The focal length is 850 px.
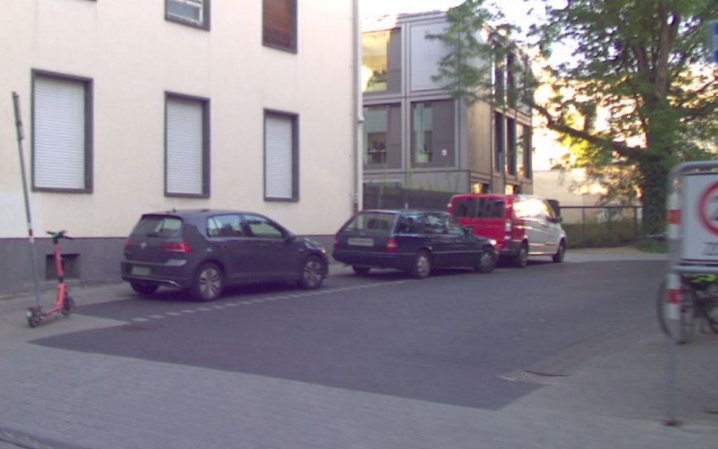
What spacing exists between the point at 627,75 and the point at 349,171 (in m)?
21.1

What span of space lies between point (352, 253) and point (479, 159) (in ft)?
76.8

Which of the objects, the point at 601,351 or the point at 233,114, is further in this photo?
the point at 233,114

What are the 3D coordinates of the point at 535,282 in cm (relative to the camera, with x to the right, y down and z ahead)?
(359, 115, 1829)

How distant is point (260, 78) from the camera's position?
62.6ft

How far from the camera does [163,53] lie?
53.9 feet

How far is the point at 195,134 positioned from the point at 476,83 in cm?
1600

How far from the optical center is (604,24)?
35357 mm

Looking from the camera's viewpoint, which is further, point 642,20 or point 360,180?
point 642,20

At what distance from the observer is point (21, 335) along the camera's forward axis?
33.3 feet

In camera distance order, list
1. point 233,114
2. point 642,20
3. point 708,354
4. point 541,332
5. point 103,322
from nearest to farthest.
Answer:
point 708,354
point 541,332
point 103,322
point 233,114
point 642,20

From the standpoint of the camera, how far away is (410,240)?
17808 millimetres

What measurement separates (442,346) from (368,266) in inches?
340

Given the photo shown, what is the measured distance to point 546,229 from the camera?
24040mm

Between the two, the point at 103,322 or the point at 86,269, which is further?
the point at 86,269

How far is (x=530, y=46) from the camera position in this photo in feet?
109

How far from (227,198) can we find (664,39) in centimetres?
2611

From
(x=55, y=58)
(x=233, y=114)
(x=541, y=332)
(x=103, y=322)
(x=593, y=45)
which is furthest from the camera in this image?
(x=593, y=45)

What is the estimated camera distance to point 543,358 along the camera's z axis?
8.74 metres

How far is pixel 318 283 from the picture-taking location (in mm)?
15551

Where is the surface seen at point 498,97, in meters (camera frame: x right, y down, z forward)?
(5.57, -5.06, 35.65)

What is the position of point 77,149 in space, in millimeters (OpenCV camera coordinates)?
(-5087, -1310, 14780)

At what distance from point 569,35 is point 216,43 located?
869 inches
